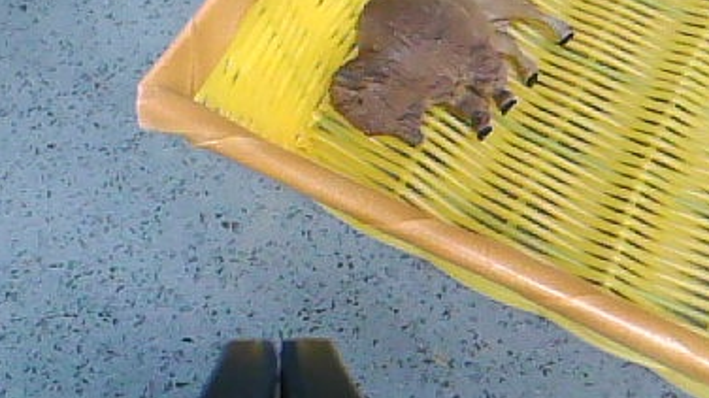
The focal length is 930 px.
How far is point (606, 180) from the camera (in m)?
0.32
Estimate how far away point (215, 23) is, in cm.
27.0
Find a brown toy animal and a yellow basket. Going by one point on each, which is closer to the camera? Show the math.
Brown toy animal: at (434, 55), depth ≈ 31.2 cm
Yellow basket: at (434, 244), depth ≈ 24.1 cm
Compare the depths: 24.1 < 31.2
Closer: yellow basket
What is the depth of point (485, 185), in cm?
31.5
